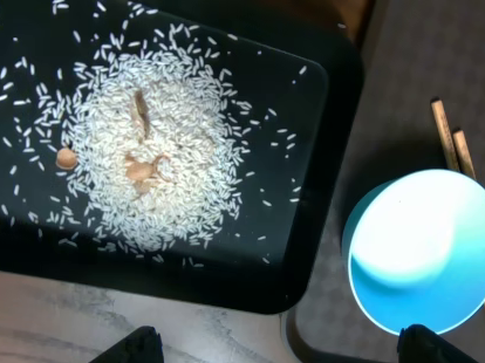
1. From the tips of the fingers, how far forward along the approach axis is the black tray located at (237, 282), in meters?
0.16 meters ahead.
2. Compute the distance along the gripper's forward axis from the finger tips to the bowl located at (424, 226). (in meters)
About 0.20 meters.
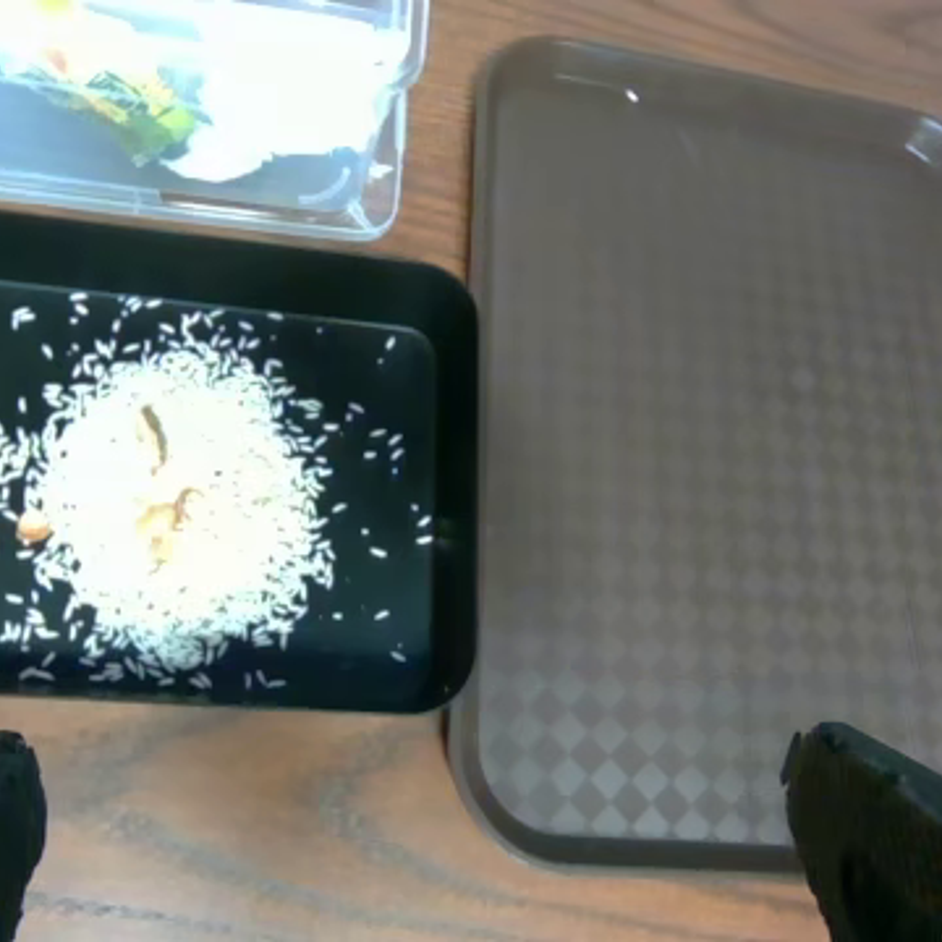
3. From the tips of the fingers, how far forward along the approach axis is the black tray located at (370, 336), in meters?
0.31 meters ahead.
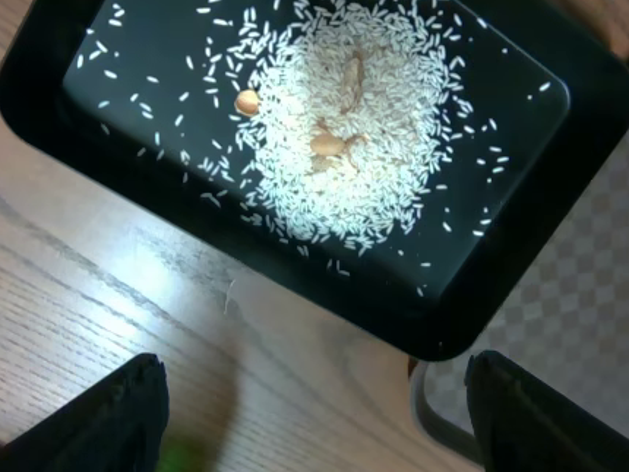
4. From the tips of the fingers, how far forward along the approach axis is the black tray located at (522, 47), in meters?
0.21 meters ahead.
